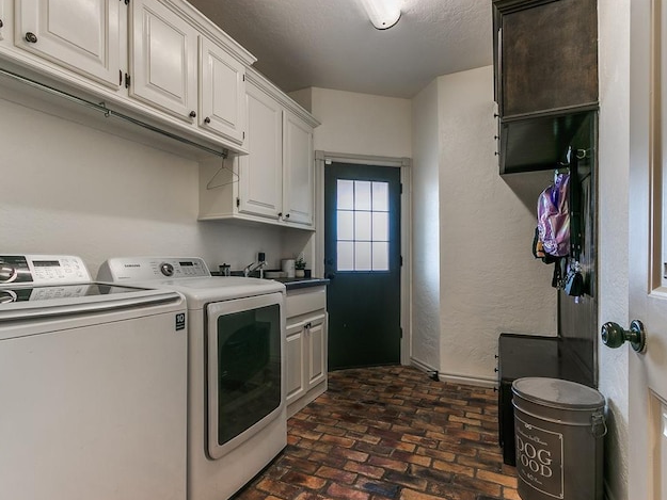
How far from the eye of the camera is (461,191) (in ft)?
10.1

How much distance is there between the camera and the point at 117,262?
1.72m

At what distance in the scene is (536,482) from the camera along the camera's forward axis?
1.48 metres

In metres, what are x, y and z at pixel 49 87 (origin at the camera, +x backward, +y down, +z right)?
(-1.40, -0.65, -1.13)

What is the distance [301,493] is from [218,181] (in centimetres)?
185

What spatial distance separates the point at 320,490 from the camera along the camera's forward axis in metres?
1.63

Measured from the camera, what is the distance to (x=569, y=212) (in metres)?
1.77

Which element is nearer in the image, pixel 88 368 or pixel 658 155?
pixel 658 155

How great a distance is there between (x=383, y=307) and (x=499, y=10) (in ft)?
8.37

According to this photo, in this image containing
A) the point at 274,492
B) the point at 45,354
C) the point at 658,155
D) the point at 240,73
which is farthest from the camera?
the point at 240,73

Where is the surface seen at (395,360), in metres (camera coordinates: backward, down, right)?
(-3.56, 1.13, 0.63)

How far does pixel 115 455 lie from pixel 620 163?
207 cm

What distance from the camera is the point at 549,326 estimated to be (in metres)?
2.88

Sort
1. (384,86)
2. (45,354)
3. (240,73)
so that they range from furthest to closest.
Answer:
(384,86)
(240,73)
(45,354)

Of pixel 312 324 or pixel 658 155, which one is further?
pixel 312 324

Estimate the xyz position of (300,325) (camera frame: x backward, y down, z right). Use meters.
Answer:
(-2.52, 0.54, -0.24)

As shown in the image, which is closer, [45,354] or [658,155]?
[658,155]

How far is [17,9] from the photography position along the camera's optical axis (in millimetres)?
1159

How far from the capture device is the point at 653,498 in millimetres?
681

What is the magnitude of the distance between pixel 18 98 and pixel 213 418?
1.57 m

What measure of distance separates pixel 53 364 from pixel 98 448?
30 centimetres

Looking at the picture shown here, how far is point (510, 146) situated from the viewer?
2.01 meters

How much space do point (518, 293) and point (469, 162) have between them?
1.19 metres
